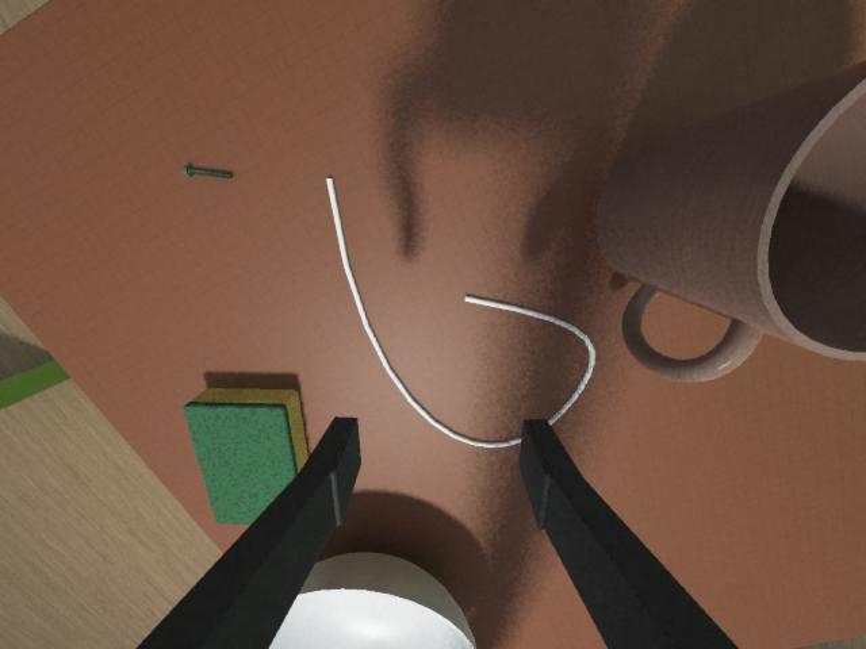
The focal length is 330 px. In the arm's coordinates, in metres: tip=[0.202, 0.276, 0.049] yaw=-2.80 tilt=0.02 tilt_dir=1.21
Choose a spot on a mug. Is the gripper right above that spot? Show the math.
Mug: at (721, 217)
Where the gripper would land: (442, 337)
Offset right in the picture ≈ 0.093 m
Offset up in the picture ≈ 0.083 m
Picture right, in the arm's axes = (cos(yaw), sin(yaw)) = (cos(-2.80), sin(-2.80)) = (-0.942, -0.335)
Picture up, in the arm's axes = (-sin(yaw), cos(yaw)) = (0.335, -0.942)
Move = offset right * picture right + offset up * picture up = 0.093 * (-0.942, -0.335) + 0.083 * (0.335, -0.942) = (-0.060, -0.109) m
Target = tip + move = (0.202, 0.276) + (-0.060, -0.109) = (0.142, 0.167) m
Distance to move = sqrt((-0.060)^2 + (-0.109)^2) = 0.124 m
Lined up (within 0.02 m)? 0.124 >= 0.02, so no
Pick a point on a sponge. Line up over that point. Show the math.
Sponge: at (246, 448)
Where the gripper would land: (442, 337)
Offset right in the picture ≈ -0.140 m
Offset up in the picture ≈ -0.078 m
Picture right, in the arm's axes = (cos(yaw), sin(yaw)) = (cos(-2.80), sin(-2.80)) = (-0.942, -0.335)
Picture up, in the arm's axes = (-sin(yaw), cos(yaw)) = (0.335, -0.942)
Move = offset right * picture right + offset up * picture up = -0.140 * (-0.942, -0.335) + (-0.078) * (0.335, -0.942) = (0.106, 0.120) m
Target = tip + move = (0.202, 0.276) + (0.106, 0.120) = (0.308, 0.396) m
Distance to move = sqrt(0.106^2 + 0.120^2) = 0.160 m
Lined up before the move (within 0.02 m)? 0.160 >= 0.02, so no
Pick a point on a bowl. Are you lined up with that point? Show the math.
Bowl: at (372, 613)
Where the gripper would land: (442, 337)
Offset right in the picture ≈ -0.066 m
Offset up in the picture ≈ -0.293 m
Picture right, in the arm's axes = (cos(yaw), sin(yaw)) = (cos(-2.80), sin(-2.80)) = (-0.942, -0.335)
Picture up, in the arm's axes = (-sin(yaw), cos(yaw)) = (0.335, -0.942)
Move = offset right * picture right + offset up * picture up = -0.066 * (-0.942, -0.335) + (-0.293) * (0.335, -0.942) = (-0.036, 0.298) m
Target = tip + move = (0.202, 0.276) + (-0.036, 0.298) = (0.166, 0.574) m
Distance to move = sqrt((-0.036)^2 + 0.298^2) = 0.300 m
Lined up (within 0.02 m)? 0.300 >= 0.02, so no
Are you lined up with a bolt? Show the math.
Bolt: at (192, 172)
Where the gripper would land: (442, 337)
Offset right in the picture ≈ -0.151 m
Offset up in the picture ≈ 0.106 m
Picture right, in the arm's axes = (cos(yaw), sin(yaw)) = (cos(-2.80), sin(-2.80)) = (-0.942, -0.335)
Picture up, in the arm's axes = (-sin(yaw), cos(yaw)) = (0.335, -0.942)
Move = offset right * picture right + offset up * picture up = -0.151 * (-0.942, -0.335) + 0.106 * (0.335, -0.942) = (0.178, -0.049) m
Target = tip + move = (0.202, 0.276) + (0.178, -0.049) = (0.380, 0.227) m
Distance to move = sqrt(0.178^2 + (-0.049)^2) = 0.185 m
Lined up (within 0.02 m)? 0.185 >= 0.02, so no
